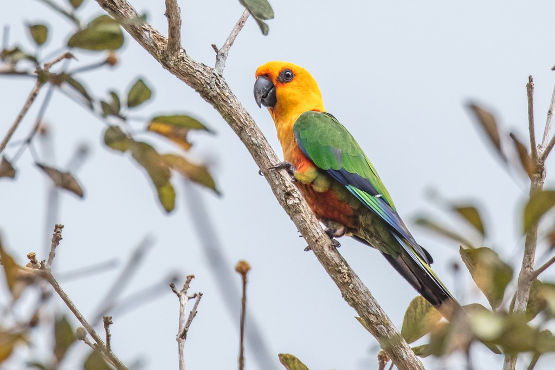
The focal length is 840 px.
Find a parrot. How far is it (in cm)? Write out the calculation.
Pixel: (342, 179)
Edges: (258, 67), (446, 318)
Size in the image = √((446 - 258)² + (318 - 67)²) = 314 px
Physical size ≈ 28.5 cm
Depth = focal length × physical size / size in the image = 840 × 28.5 / 314 = 76.2 cm
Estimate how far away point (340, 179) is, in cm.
75.3
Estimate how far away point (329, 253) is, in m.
0.633
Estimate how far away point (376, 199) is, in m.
0.750
